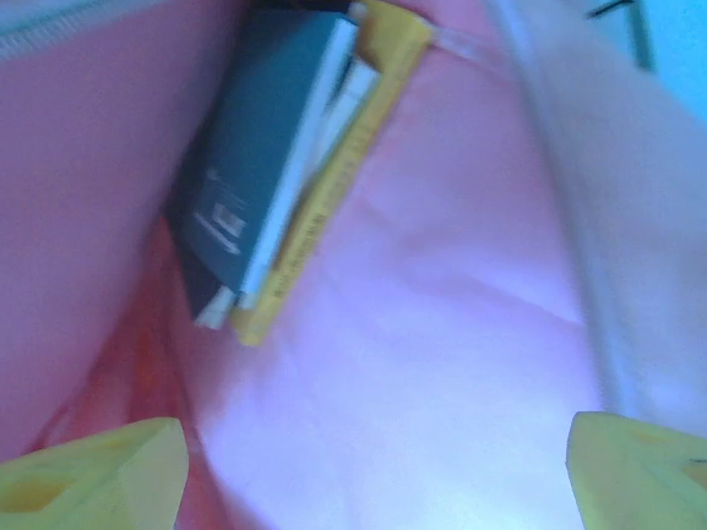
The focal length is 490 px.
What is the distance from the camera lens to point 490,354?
7.49 inches

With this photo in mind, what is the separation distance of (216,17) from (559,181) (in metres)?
0.198

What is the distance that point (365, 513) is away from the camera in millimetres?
220

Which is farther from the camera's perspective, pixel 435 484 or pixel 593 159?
pixel 435 484

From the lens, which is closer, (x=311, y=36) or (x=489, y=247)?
(x=489, y=247)

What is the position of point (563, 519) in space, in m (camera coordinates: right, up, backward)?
(0.071, -0.086, -0.160)

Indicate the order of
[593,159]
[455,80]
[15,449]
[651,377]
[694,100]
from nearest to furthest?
1. [651,377]
2. [593,159]
3. [694,100]
4. [455,80]
5. [15,449]

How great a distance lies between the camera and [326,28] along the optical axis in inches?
9.10

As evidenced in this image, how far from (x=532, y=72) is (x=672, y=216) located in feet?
0.201

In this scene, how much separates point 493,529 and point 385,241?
13.4 centimetres

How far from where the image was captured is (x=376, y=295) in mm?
241

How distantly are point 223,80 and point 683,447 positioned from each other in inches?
11.45

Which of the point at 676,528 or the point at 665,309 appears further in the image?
the point at 665,309

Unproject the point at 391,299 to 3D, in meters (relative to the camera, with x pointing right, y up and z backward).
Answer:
(0.018, -0.016, -0.234)

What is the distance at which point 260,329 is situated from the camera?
0.297 m

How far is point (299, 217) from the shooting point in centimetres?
26.8

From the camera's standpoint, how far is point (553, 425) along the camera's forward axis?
16.8 centimetres

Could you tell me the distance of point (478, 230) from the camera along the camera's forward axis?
0.681ft

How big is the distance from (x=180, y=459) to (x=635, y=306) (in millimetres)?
113

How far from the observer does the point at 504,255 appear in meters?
0.196

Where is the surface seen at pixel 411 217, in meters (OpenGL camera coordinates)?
(0.028, 0.024, -0.237)

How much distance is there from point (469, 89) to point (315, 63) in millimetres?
75

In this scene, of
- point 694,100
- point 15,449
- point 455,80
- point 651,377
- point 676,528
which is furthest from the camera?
point 15,449
